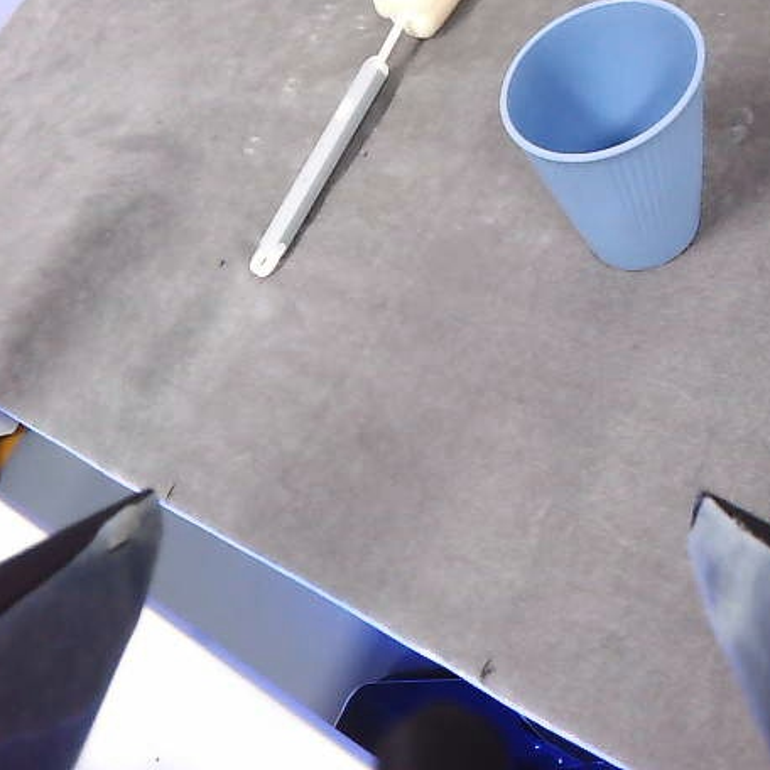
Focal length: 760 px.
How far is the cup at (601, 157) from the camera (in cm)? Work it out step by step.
Actual size ≈ 11.7 cm
Edges: (601, 0), (601, 259)
Size in pixels = 259 - 0 = 259 px
Distance = focal length · actual size / size in pixels = 760 · 11.7 / 259 = 34.3 cm
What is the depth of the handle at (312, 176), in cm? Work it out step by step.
Actual size ≈ 17.0 cm
Edges: (256, 274), (381, 58)
Size in pixels = √((381 - 256)² + (274 - 58)²) = 250 px
Distance = focal length · actual size / size in pixels = 760 · 17.0 / 250 = 51.7 cm
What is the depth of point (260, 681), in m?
0.39
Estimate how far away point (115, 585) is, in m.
0.11
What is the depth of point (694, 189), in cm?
33.8
